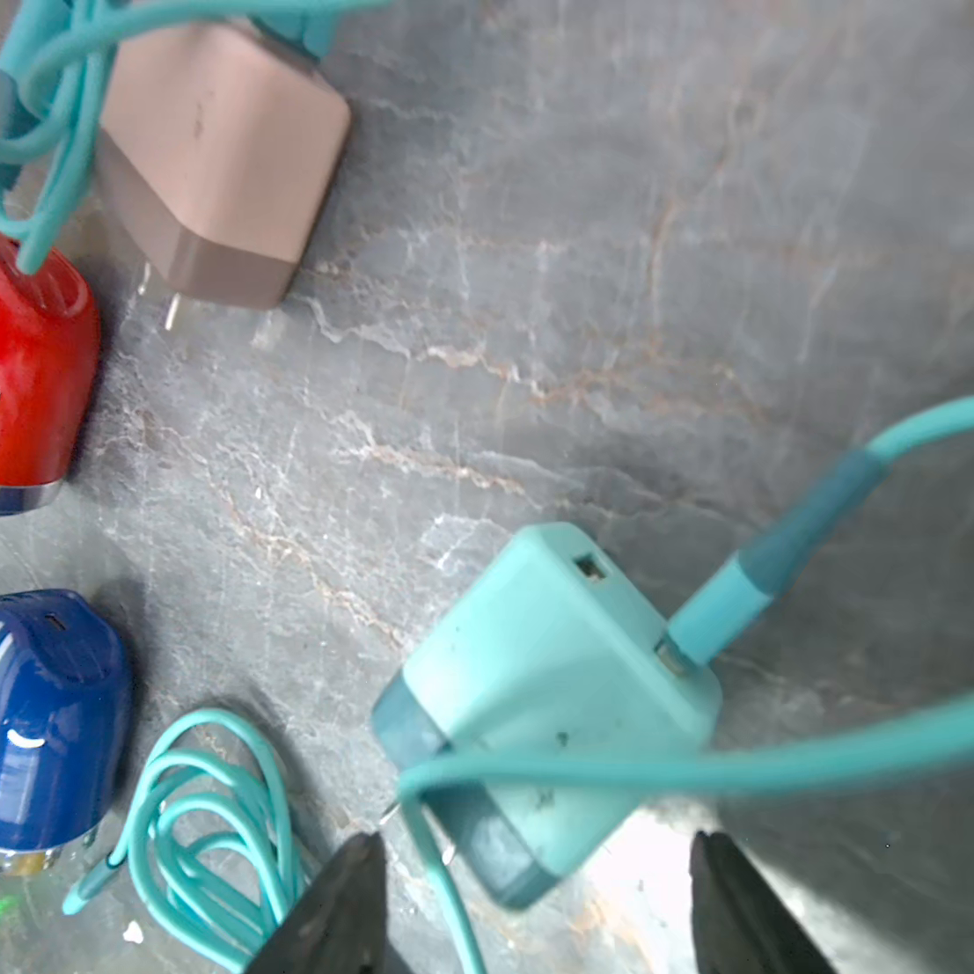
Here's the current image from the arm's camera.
Operator: Should I advise someone starting from the blue shaver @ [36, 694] to search to the left in the image for the teal charger block @ [534, 672]?
Robot: No
Operator: If you listed the objects in the order a Hebrew reader scans a line, which comes first, the teal charger block @ [534, 672] or the blue shaver?
Robot: The teal charger block
Operator: Does the blue shaver fail to be farther from the lens than the teal charger block @ [534, 672]?
Robot: No
